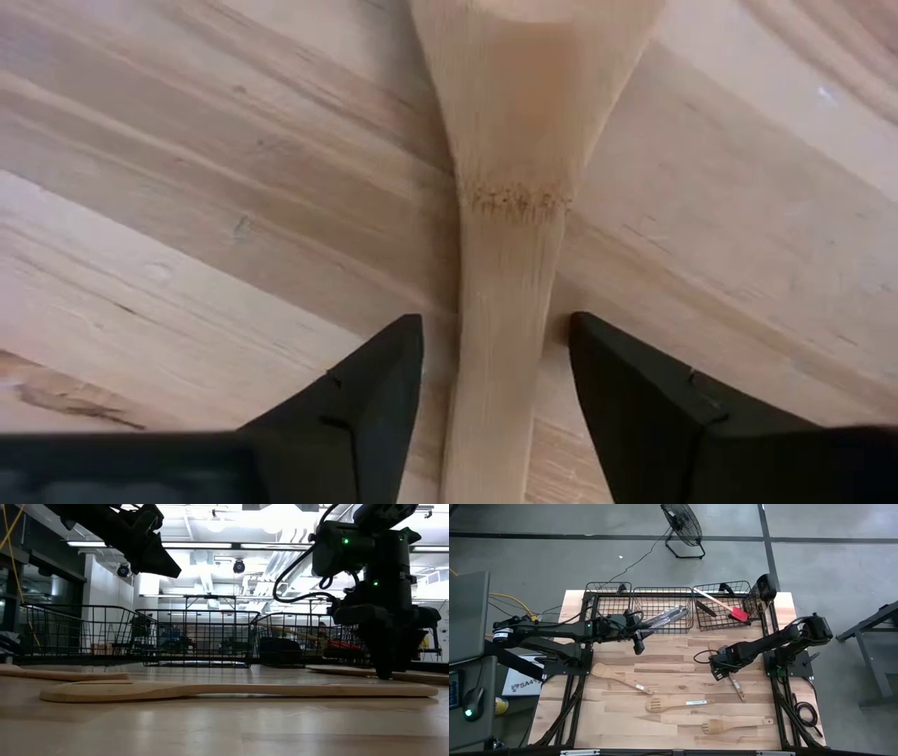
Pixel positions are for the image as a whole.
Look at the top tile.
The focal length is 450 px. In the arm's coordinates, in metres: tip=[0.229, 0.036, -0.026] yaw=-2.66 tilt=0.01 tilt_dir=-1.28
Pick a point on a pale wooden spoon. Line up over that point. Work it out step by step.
Pale wooden spoon: pixel (512, 210)
Where the gripper would land: (501, 329)
Gap right in the picture ≈ 0.000 m
Gap up in the picture ≈ 0.034 m
Picture right, in the arm's axes = (cos(yaw), sin(yaw)) = (cos(-2.66), sin(-2.66)) = (-0.886, -0.463)
Picture up, in the arm's axes = (-sin(yaw), cos(yaw)) = (0.463, -0.886)
Move = gap right * picture right + gap up * picture up = 0.000 * (-0.886, -0.463) + 0.034 * (0.463, -0.886) = (0.016, -0.030) m
New position = tip + move = (0.229, 0.036) + (0.016, -0.030) = (0.245, 0.006) m
Length of the move = sqrt(0.016^2 + (-0.030)^2) = 0.034 m
Lined up already (within 0.02 m)? 0.034 >= 0.02, so no
